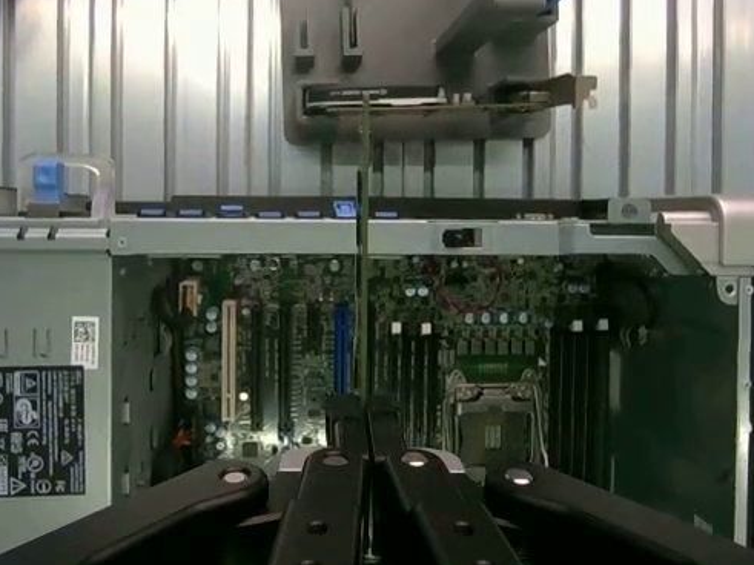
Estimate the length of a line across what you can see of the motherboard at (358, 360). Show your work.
Real size ≈ 28.6 cm
Edge pixels: (173, 359), (554, 362)
Size in pixels = √((554 - 173)² + (362 - 359)²) = 381 px
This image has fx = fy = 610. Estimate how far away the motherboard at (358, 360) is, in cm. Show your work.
Depth = focal length · real size / size in pixels = 610 · 28.6 / 381 = 45.8 cm
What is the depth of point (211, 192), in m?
0.459
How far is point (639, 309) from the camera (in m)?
0.423
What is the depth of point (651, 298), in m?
0.408
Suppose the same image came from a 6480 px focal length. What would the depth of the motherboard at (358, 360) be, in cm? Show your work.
Depth = focal length · real size / size in pixels = 6480 · 28.6 / 381 = 486.4 cm
